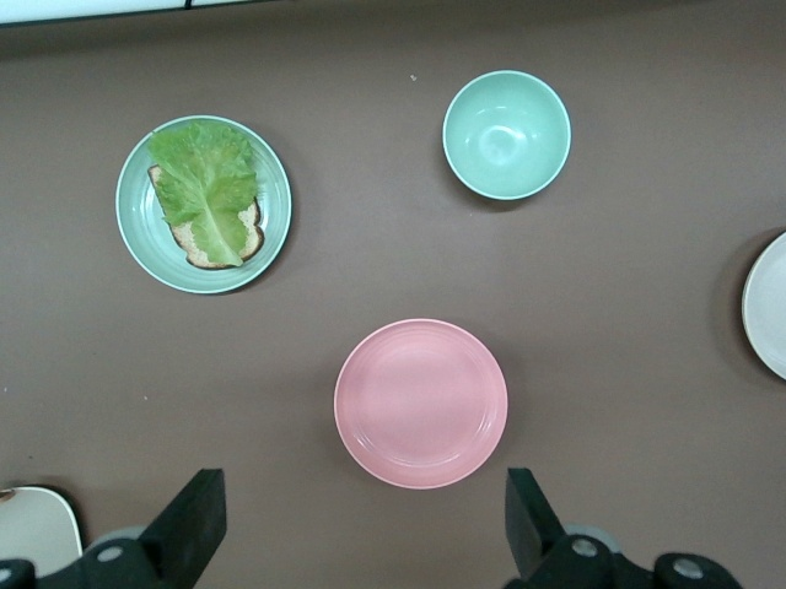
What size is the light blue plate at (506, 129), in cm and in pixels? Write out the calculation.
True size ≈ 13.6 cm
Edge pixels: (506, 70), (506, 199)
Size in pixels = 199 - 70 = 129 px
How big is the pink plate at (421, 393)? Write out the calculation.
True size ≈ 19.7 cm
Edge pixels: (334, 403), (506, 403)
Size in pixels = 506 - 334 = 172 px
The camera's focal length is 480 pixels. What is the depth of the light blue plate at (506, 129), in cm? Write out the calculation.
Depth = focal length · true size / size in pixels = 480 · 13.6 / 129 = 50.6 cm
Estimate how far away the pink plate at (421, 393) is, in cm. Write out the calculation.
Depth = focal length · true size / size in pixels = 480 · 19.7 / 172 = 55.0 cm
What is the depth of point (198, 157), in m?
0.526
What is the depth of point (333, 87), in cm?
55.0
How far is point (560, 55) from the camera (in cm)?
54.4
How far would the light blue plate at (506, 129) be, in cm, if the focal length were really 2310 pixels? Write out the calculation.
Depth = focal length · true size / size in pixels = 2310 · 13.6 / 129 = 243.5 cm
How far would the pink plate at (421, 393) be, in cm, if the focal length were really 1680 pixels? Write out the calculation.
Depth = focal length · true size / size in pixels = 1680 · 19.7 / 172 = 192.4 cm
